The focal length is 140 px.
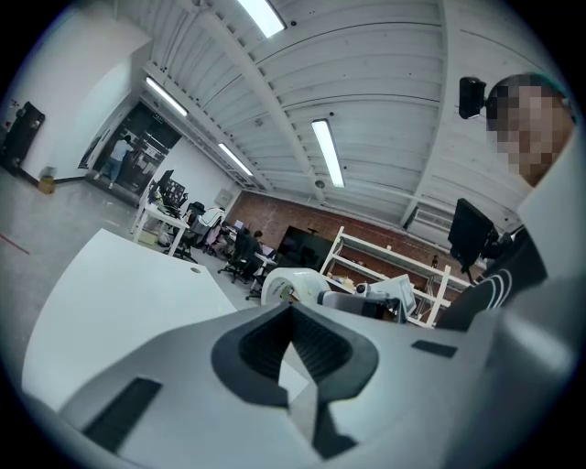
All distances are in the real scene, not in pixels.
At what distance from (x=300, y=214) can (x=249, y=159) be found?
2.050m

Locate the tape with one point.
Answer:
[288,286]

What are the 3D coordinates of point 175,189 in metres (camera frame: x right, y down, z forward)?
(-1.336, -0.519, 1.261)

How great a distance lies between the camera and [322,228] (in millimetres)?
3129

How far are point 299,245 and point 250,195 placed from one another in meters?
3.009

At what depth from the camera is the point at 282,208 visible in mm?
3866

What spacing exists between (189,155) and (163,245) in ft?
10.139

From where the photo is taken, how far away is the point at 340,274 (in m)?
2.575

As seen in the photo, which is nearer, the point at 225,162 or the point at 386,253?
the point at 386,253

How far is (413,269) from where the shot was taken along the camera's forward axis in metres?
1.930

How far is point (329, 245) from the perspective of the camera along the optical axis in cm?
256.3

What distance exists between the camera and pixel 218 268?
2.650m

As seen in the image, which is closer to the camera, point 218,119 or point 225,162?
point 218,119

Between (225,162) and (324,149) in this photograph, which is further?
(225,162)

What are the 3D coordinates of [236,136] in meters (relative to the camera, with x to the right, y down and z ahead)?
(-1.240, -2.205, 2.584)

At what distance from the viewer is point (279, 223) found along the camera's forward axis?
12.141 feet

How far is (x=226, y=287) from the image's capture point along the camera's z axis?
7.019ft

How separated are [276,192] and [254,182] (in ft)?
2.715
